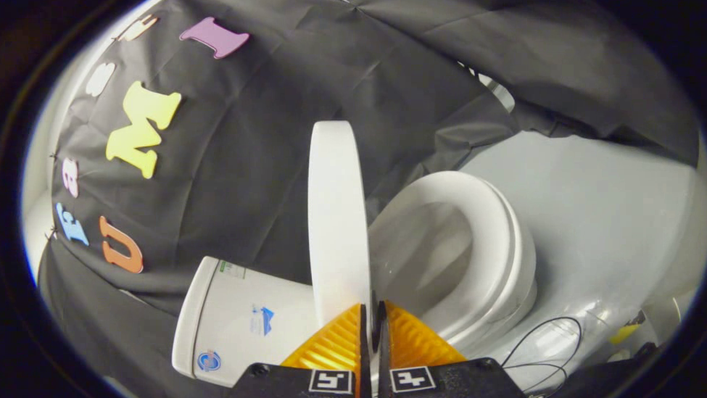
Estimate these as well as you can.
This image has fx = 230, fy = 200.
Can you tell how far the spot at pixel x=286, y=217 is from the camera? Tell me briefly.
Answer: Looks like 40.9 in.
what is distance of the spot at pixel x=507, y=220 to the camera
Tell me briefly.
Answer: Close to 9.5 in.
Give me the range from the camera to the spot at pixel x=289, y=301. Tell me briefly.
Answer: About 19.6 in.
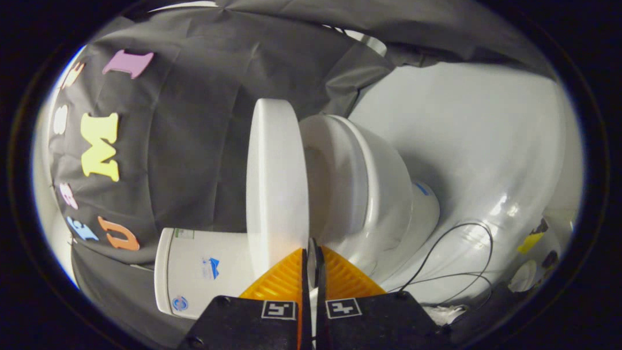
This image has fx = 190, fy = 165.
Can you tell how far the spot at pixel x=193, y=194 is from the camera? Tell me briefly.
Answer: Looks like 35.4 in.
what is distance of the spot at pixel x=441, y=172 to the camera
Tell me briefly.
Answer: Close to 17.8 in.
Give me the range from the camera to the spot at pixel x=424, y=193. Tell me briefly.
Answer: About 16.9 in.
